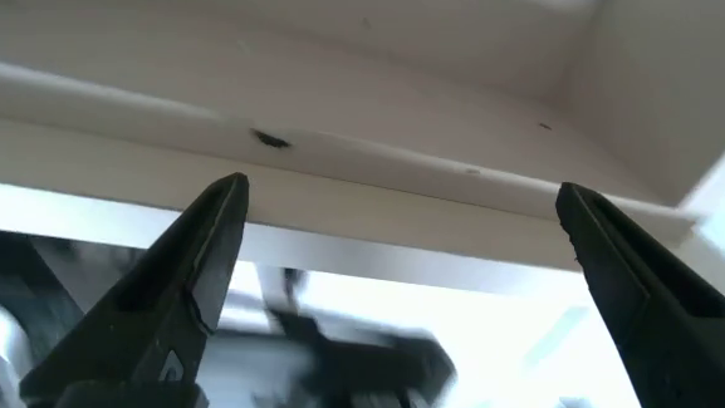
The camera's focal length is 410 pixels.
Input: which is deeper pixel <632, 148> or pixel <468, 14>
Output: pixel <468, 14>
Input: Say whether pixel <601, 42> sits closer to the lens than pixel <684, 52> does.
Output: No
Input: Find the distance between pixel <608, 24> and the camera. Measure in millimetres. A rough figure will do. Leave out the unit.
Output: 234
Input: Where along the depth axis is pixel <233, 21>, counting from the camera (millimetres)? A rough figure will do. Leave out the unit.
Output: 242
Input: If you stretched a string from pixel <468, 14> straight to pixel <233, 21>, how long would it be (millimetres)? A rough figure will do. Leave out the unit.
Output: 140
